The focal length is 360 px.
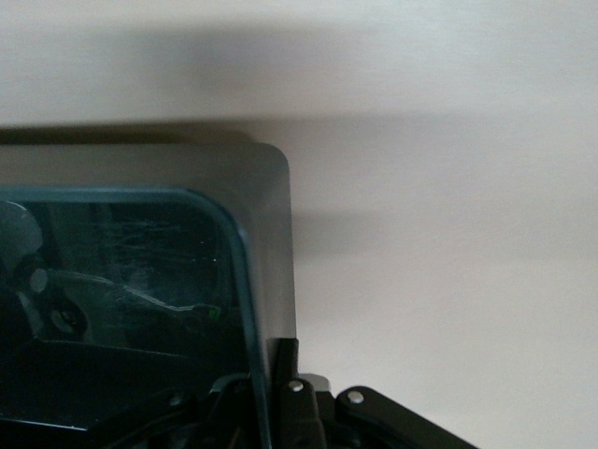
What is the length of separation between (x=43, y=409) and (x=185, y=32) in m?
0.223

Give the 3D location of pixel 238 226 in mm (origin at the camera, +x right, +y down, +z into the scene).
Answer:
(-15, 0, 85)

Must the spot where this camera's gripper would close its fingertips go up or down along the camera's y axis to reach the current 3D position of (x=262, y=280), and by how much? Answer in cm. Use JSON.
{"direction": "up", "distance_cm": 4.5}

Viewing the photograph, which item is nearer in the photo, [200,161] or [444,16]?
[200,161]

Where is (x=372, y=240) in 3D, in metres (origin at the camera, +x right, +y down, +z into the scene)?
(0.046, 0.010, 0.235)

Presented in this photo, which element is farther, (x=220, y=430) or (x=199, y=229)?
(x=199, y=229)

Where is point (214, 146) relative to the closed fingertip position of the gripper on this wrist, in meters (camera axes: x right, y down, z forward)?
(-0.029, -0.096, 0.002)

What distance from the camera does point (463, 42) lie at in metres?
0.179

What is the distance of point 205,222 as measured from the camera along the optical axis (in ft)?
0.642

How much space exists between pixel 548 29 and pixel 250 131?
15.8 cm

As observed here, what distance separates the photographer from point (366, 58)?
0.185 meters

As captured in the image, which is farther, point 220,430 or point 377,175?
point 377,175

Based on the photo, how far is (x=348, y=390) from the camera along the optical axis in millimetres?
113

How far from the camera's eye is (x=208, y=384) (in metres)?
0.218

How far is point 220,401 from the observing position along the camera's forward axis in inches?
4.35

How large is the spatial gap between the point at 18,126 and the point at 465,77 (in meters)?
0.251

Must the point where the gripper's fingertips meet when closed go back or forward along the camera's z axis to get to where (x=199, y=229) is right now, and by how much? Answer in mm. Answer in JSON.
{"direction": "forward", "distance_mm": 35}

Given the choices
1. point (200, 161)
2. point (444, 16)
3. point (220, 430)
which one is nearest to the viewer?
point (220, 430)

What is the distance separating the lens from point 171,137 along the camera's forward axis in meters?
0.207

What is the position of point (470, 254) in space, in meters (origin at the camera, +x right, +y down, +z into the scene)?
(0.111, 0.019, 0.235)

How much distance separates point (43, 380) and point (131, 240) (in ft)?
0.340

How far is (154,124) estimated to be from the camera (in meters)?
0.204

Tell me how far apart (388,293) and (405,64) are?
14.7 cm

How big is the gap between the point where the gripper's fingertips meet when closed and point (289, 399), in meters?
0.055

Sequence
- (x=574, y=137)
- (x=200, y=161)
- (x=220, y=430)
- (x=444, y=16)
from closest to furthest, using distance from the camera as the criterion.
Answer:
(x=220, y=430)
(x=200, y=161)
(x=444, y=16)
(x=574, y=137)

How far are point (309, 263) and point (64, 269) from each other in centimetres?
15.1

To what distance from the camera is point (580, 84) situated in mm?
185
